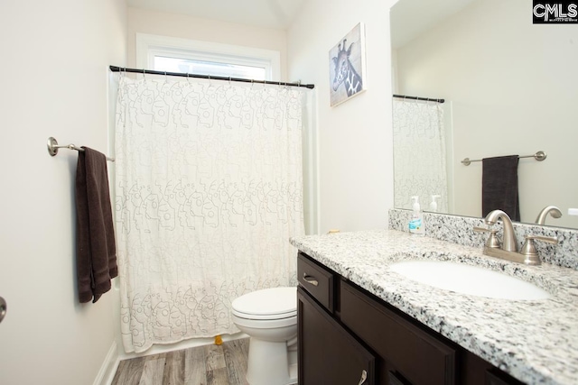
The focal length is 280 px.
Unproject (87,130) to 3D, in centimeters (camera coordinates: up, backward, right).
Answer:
(32, -148, -105)

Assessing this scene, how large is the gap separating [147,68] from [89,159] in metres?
1.58

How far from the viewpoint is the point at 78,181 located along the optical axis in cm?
128

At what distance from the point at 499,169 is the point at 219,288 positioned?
182 centimetres

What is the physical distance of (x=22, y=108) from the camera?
35.1 inches

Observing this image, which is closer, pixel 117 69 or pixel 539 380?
pixel 539 380

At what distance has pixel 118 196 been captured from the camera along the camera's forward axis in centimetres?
185

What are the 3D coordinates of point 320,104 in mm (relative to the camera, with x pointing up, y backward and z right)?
(678, -2180, 239)

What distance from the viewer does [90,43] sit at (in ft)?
4.92

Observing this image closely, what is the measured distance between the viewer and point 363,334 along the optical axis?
0.77m

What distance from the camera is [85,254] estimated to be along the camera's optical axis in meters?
1.27

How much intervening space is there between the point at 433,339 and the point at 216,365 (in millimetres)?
1682

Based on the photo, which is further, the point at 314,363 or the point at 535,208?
the point at 314,363

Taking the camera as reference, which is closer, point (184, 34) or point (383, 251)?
point (383, 251)

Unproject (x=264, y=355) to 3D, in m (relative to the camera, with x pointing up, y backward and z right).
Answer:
(-0.92, -1.60, -0.14)

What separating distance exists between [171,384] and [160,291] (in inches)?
22.2

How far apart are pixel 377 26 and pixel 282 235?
1.48 m

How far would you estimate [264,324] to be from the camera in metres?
1.49

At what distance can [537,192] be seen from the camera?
2.70 feet

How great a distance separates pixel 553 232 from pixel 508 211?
0.47 ft

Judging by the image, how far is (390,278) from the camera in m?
0.71

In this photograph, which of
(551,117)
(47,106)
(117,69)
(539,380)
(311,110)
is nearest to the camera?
(539,380)

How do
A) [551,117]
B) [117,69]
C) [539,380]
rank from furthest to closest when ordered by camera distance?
[117,69] > [551,117] > [539,380]
